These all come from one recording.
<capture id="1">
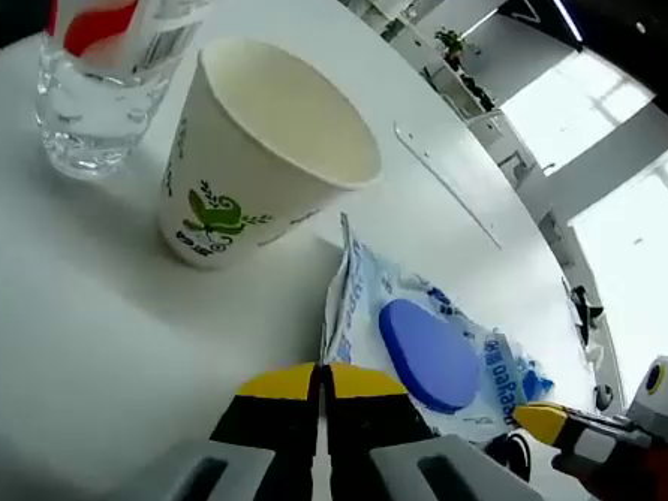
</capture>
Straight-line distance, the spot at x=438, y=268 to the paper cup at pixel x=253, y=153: 249mm.
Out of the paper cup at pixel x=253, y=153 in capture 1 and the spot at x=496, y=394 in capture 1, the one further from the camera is the spot at x=496, y=394 in capture 1.
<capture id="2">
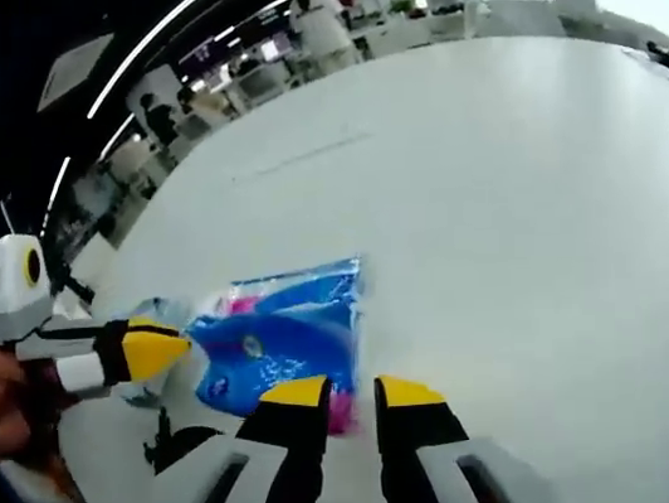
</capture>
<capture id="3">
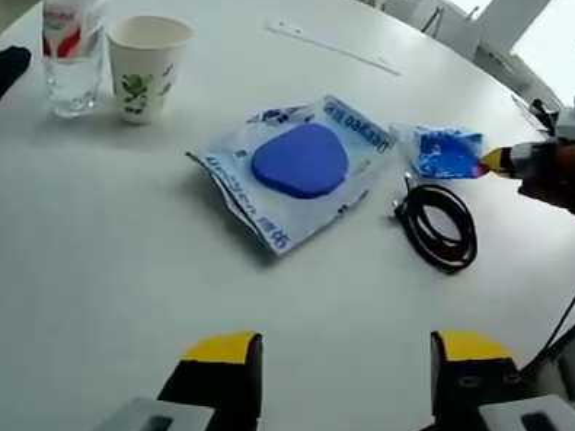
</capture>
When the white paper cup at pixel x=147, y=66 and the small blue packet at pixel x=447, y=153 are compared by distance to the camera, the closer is the white paper cup.
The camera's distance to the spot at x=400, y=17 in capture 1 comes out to 2235mm.
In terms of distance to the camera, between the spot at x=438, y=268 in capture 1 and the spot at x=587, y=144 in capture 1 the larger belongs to the spot at x=587, y=144 in capture 1.
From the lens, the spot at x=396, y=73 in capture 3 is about 544mm away.
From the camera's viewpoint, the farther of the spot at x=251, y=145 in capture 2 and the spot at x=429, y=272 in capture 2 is the spot at x=251, y=145 in capture 2.
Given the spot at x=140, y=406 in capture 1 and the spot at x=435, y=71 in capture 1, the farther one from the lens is the spot at x=435, y=71 in capture 1.
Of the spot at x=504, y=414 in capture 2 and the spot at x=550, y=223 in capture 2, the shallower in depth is the spot at x=504, y=414 in capture 2.
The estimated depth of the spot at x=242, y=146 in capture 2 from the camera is 545mm.
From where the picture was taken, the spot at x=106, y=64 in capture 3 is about 273mm away.
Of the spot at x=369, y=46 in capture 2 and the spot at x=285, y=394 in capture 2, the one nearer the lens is the spot at x=285, y=394 in capture 2.
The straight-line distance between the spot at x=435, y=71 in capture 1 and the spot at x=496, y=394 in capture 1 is 3372mm.
